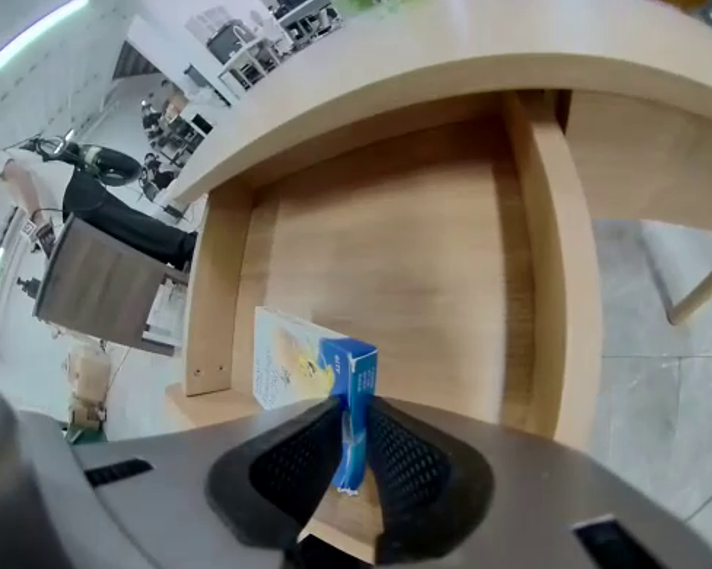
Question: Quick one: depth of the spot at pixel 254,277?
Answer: 0.27 meters

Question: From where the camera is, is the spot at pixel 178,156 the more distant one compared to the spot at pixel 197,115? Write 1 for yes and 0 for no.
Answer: 1

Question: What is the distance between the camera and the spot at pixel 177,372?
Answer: 0.93 meters

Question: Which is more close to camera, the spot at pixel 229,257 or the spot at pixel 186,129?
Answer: the spot at pixel 229,257

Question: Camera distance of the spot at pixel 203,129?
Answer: 2.72 meters

